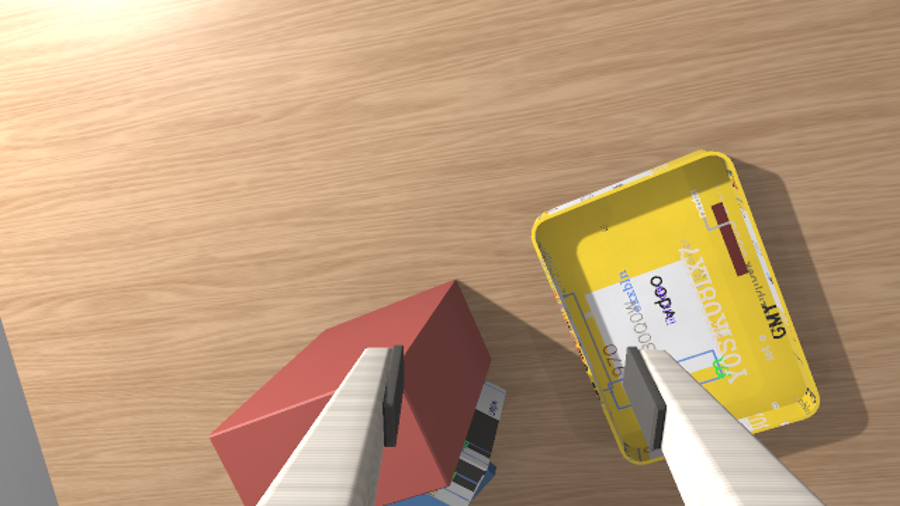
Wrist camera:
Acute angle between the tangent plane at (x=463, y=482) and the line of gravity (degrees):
90
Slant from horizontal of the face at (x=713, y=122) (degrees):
0
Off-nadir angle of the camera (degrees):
17
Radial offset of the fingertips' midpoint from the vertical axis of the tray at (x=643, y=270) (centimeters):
8.7
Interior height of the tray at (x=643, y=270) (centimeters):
1.5
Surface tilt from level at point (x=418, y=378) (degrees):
90
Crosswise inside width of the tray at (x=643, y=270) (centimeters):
9.9
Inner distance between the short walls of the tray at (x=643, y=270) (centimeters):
14.1
